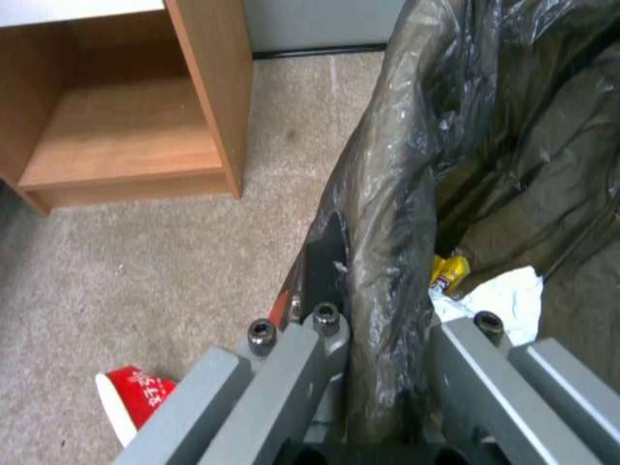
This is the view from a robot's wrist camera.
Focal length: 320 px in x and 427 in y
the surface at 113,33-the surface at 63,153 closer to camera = The surface at 63,153
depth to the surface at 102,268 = 22 inches
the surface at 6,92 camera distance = 21 inches
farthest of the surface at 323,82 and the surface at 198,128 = The surface at 323,82
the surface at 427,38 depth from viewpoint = 5 inches
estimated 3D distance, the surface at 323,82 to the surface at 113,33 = 19 inches
